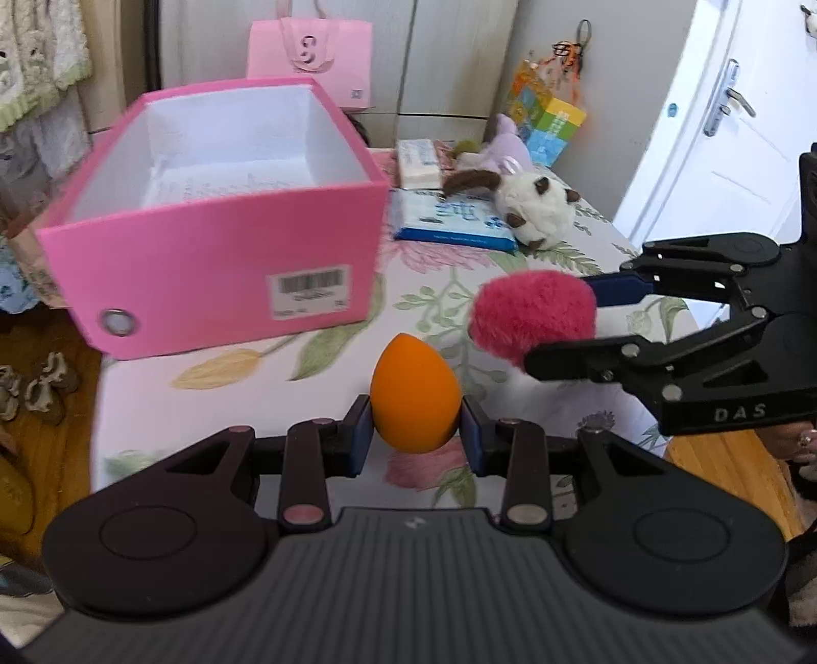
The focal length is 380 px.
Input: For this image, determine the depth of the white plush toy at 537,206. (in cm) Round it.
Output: Approximately 34 cm.
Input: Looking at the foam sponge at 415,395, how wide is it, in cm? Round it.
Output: 4 cm wide.
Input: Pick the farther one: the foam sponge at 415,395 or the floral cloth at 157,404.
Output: The floral cloth.
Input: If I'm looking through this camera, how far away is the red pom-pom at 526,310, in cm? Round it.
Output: Close to 17 cm.
